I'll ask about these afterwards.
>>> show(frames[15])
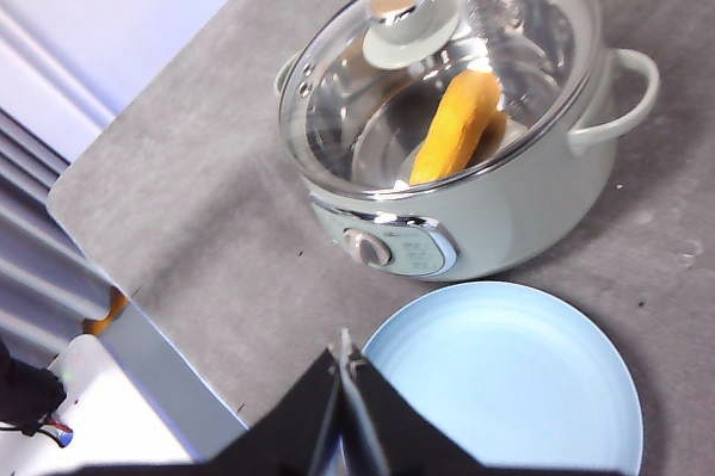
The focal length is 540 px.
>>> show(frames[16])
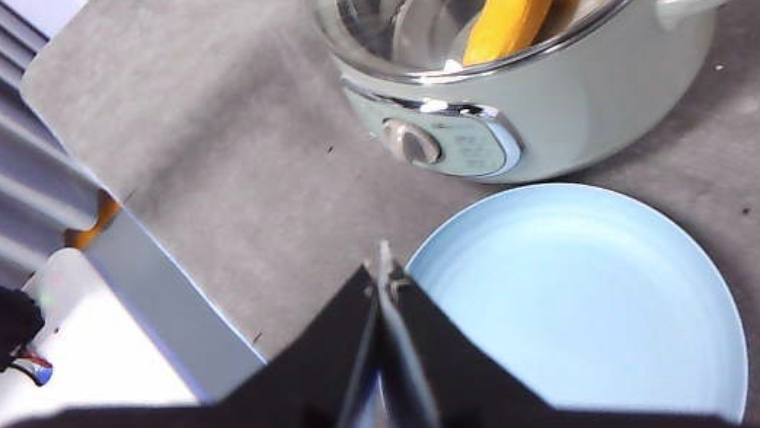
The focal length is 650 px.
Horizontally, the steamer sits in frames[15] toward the right.
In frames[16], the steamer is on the right.
